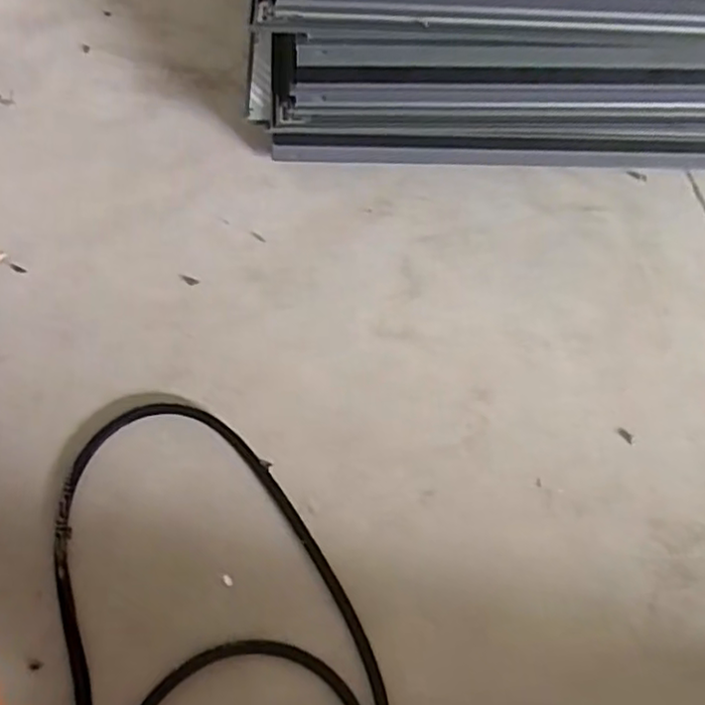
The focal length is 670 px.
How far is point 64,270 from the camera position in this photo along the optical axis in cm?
59.8

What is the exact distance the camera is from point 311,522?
1.648 ft

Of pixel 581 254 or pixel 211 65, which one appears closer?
pixel 581 254

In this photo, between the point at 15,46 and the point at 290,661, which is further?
the point at 15,46

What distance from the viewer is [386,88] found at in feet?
1.882

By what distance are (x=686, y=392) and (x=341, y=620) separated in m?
0.332

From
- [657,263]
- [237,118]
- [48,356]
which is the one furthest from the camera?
[237,118]

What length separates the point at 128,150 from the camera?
661 millimetres

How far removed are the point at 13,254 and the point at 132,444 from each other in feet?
0.742

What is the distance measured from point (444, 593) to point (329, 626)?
0.272ft

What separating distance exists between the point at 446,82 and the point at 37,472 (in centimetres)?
46.0

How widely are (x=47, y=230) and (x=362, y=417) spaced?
34.6 cm

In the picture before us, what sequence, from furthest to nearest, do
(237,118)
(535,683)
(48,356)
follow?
(237,118), (48,356), (535,683)

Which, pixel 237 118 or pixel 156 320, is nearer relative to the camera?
pixel 156 320

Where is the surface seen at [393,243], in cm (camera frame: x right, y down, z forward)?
(3.9, -10.4, 63.5)

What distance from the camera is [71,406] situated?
1.743ft

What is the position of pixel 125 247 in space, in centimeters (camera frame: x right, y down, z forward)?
(-21.3, -9.9, 61.9)

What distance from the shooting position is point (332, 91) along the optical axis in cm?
57.0

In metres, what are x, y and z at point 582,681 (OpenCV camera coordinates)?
(0.148, 0.212, 0.454)

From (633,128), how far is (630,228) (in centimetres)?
9.4

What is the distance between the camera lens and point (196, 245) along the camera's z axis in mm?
620

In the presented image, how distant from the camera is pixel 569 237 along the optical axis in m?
0.645

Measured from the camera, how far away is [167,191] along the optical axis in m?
0.647
